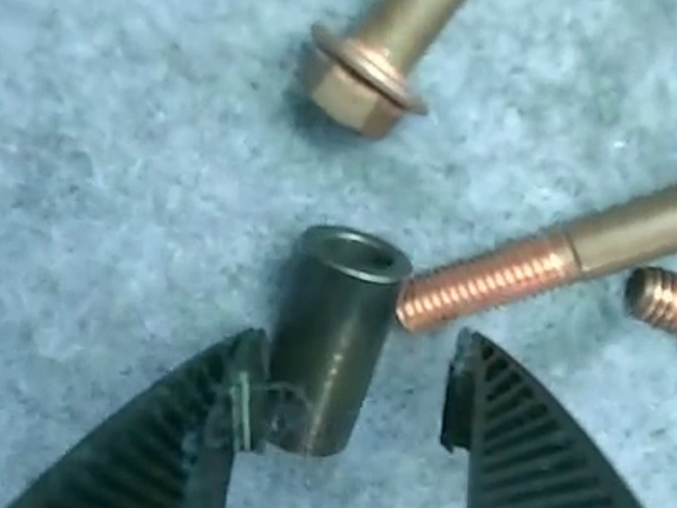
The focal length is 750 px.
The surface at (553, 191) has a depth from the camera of 12.2 centimetres.
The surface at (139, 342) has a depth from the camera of 13.3 centimetres.
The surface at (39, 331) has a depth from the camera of 13.2 centimetres.
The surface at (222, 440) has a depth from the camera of 10.6 centimetres.
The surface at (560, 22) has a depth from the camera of 11.2 centimetres.
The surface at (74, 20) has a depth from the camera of 11.2 centimetres.
